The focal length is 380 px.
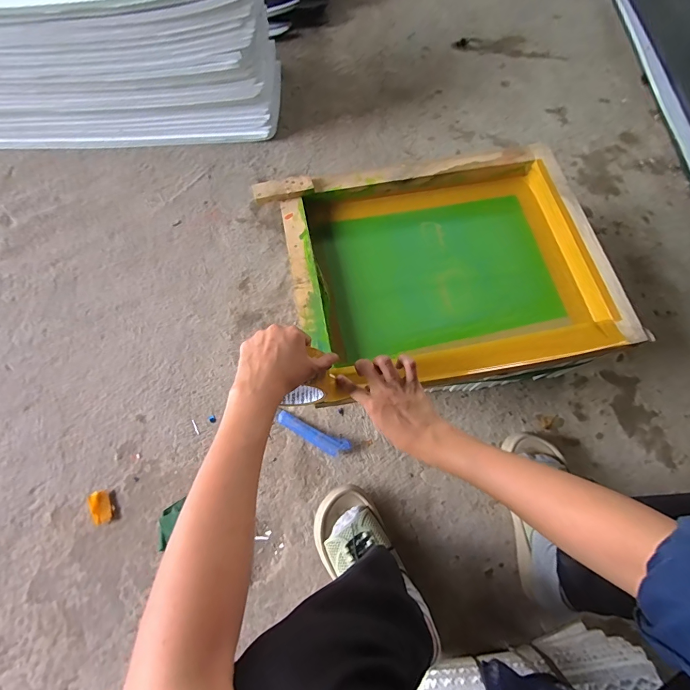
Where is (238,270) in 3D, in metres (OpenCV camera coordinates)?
(-0.215, -0.150, 0.767)

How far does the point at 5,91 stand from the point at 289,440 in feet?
2.75

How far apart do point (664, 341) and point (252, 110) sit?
943 millimetres

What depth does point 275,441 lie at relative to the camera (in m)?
0.65

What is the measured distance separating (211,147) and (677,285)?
1.03 metres

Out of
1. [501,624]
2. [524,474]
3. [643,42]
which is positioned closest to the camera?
[524,474]

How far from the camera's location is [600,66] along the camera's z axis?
96.3cm

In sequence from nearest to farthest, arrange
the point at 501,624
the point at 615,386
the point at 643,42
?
1. the point at 501,624
2. the point at 615,386
3. the point at 643,42

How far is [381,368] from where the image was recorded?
1.453 ft

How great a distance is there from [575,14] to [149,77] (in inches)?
42.48

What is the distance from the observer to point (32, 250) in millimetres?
778

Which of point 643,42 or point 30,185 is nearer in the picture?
point 30,185

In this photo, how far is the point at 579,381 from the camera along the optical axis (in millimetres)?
684

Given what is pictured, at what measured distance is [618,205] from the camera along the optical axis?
0.81m

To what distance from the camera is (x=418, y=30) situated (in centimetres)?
103.1

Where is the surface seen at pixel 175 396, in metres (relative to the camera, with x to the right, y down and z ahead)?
(-0.302, 0.092, 0.678)

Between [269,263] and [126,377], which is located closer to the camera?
[126,377]

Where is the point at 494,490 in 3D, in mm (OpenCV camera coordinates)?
(140, 137, 357)

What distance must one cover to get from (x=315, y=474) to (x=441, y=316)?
32.8 centimetres

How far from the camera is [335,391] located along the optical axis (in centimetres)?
48.8

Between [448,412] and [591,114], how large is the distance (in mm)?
823

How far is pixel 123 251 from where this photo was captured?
2.536 feet

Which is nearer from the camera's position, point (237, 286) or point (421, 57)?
point (237, 286)
